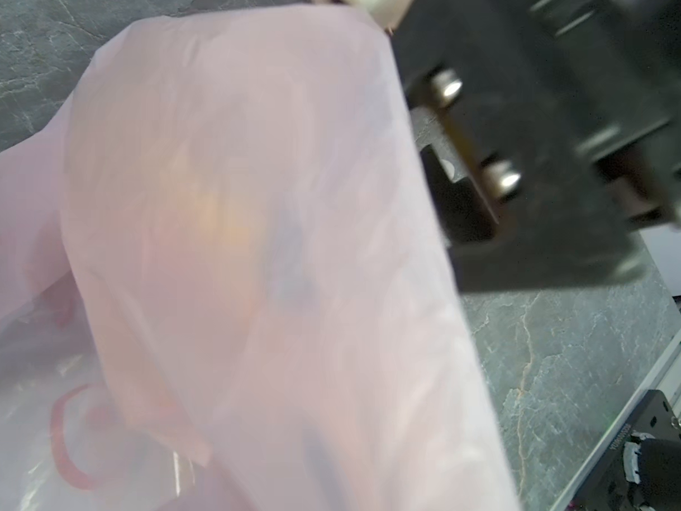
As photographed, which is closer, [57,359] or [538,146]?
[538,146]

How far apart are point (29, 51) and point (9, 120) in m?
0.050

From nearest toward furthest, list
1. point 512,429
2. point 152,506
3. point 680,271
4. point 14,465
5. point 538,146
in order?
point 538,146, point 14,465, point 152,506, point 512,429, point 680,271

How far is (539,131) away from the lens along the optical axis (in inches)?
2.91

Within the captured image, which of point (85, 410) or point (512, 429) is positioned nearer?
point (85, 410)

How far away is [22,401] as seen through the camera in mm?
182

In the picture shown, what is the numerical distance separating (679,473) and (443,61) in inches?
18.72

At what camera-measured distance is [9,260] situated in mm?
190

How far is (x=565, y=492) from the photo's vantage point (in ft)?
1.253

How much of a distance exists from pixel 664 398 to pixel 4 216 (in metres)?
0.657

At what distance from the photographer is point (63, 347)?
0.196 metres

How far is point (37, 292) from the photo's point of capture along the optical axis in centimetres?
19.4

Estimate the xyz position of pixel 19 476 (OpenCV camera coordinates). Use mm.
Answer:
(-163, 104, 175)

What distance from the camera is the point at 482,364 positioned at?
0.364 m

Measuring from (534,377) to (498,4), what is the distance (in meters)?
0.385

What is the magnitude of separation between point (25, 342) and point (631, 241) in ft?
0.834

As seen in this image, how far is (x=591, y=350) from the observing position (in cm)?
45.4

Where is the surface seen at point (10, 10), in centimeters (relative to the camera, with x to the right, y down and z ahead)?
(-21.9, -15.2, 21.6)

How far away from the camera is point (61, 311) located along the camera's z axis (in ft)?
0.653

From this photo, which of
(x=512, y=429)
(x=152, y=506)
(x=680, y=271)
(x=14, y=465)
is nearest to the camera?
(x=14, y=465)

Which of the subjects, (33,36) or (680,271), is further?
(680,271)

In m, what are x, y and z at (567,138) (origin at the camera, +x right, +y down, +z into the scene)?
(0.040, -0.020, 0.073)
